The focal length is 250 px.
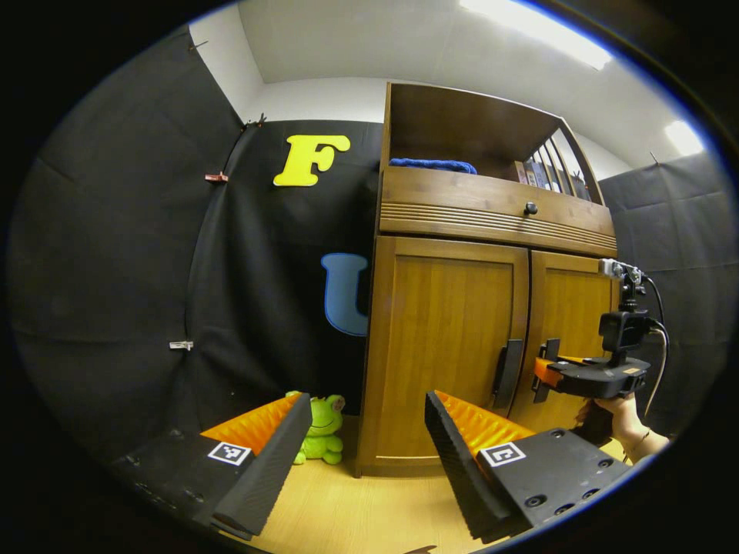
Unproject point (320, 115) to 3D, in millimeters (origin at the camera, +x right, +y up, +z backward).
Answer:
(-248, 943, -989)

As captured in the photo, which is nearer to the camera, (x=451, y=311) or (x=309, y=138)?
(x=451, y=311)

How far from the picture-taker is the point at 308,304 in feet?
2.82

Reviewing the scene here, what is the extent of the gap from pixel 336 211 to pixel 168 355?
33.50 inches

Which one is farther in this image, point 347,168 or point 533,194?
point 347,168

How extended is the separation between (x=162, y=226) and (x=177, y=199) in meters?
0.12

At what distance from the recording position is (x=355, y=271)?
35.05 inches

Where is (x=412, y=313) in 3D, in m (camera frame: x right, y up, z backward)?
(0.071, -0.069, -0.401)

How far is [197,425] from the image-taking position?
600 mm

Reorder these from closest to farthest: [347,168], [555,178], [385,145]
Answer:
[385,145]
[555,178]
[347,168]

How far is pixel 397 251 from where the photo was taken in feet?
1.34

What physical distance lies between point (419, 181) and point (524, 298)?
322 mm

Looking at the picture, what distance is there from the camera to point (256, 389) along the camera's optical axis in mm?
787

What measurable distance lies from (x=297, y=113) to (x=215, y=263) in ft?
3.11

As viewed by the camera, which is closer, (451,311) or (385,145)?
(451,311)

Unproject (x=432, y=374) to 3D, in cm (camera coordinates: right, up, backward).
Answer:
(11.0, -19.3, -39.0)

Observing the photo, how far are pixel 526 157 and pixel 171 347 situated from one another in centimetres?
157.9

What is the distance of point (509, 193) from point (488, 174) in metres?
0.55

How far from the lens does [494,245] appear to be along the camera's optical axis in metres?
0.40

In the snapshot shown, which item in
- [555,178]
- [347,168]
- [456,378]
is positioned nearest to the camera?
[456,378]

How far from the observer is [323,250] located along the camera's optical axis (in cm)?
88.6

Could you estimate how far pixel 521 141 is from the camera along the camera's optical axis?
68.6 cm

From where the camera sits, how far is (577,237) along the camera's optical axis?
0.39m
